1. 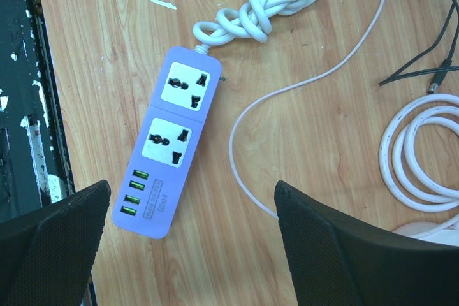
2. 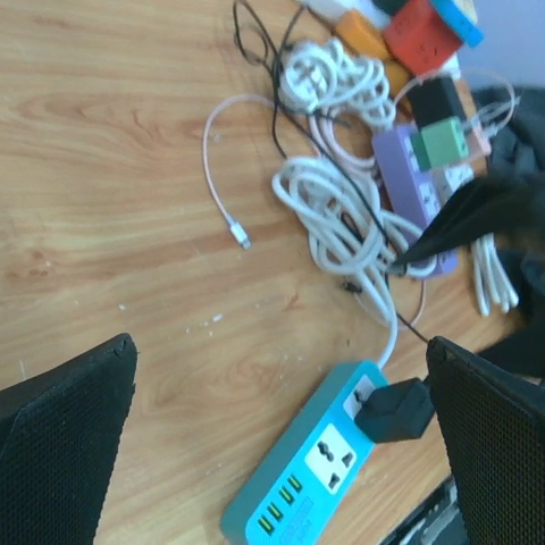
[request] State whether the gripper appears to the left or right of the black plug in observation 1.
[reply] left
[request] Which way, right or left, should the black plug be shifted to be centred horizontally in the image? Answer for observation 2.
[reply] left
